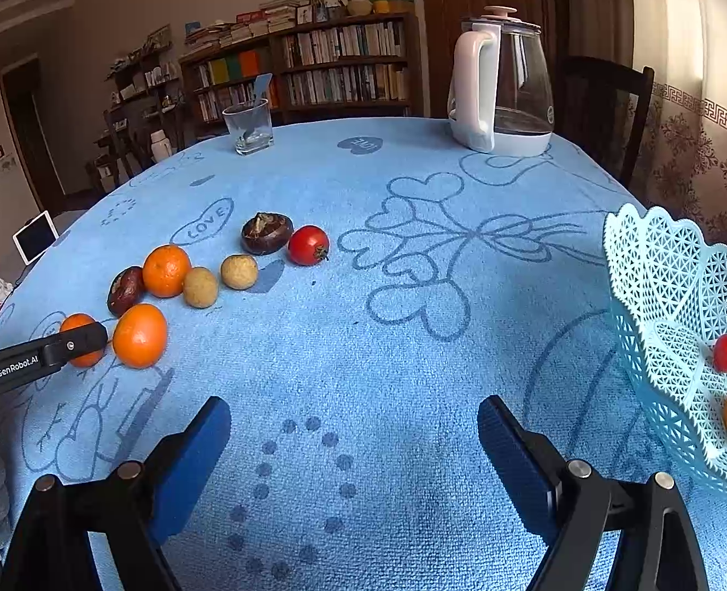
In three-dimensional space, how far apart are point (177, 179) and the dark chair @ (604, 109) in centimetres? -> 129.9
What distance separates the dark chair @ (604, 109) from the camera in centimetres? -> 82.4
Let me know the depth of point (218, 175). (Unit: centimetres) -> 39.3
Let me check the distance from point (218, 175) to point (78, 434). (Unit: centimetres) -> 35.4
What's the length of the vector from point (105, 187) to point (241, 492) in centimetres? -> 396.5
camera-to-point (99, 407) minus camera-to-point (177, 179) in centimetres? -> -26.3
